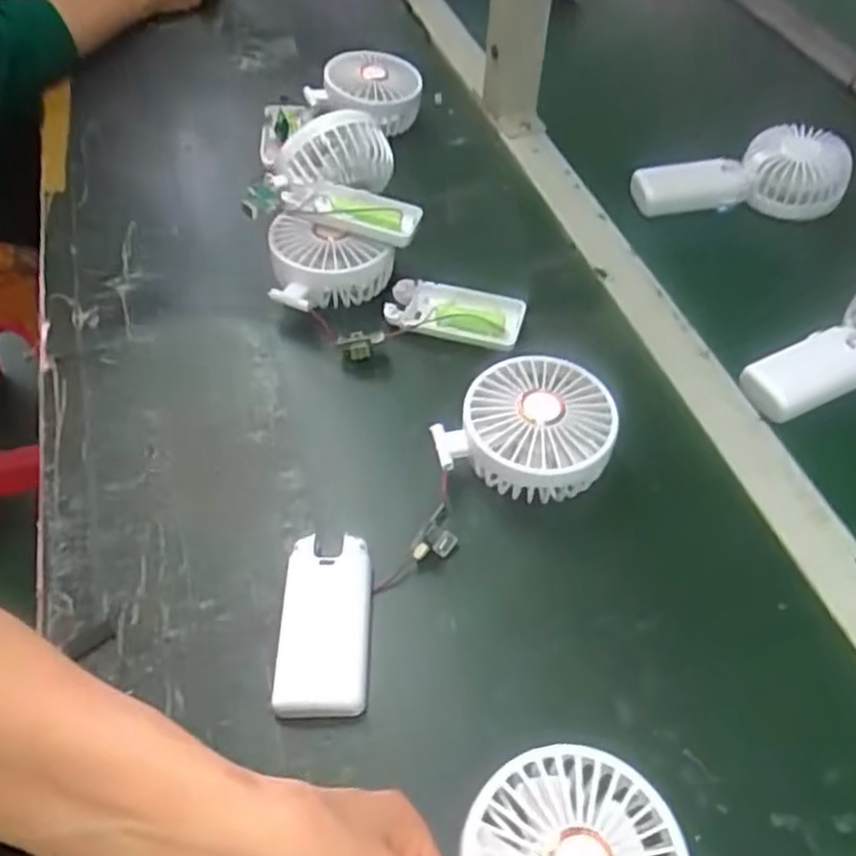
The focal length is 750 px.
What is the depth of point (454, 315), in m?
0.524
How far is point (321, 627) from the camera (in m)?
0.371
